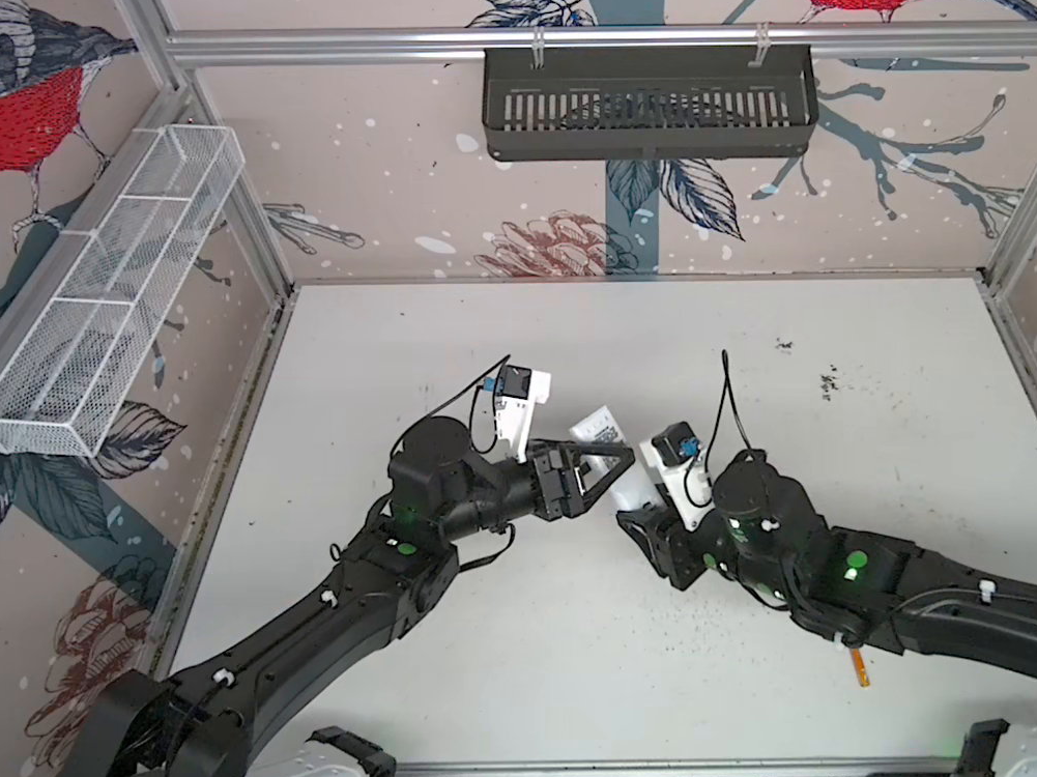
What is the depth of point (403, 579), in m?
0.60
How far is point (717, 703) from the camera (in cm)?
83.1
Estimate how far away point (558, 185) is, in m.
1.18
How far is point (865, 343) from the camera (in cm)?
115.6
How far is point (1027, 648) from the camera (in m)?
0.49
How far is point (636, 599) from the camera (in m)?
0.90
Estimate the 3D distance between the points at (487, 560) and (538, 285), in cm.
65.7
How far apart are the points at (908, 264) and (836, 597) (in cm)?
85.0
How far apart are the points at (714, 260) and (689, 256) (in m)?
0.04
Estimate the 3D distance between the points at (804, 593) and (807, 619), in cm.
1.9
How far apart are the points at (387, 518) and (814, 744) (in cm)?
51.4
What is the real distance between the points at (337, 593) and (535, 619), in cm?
37.7
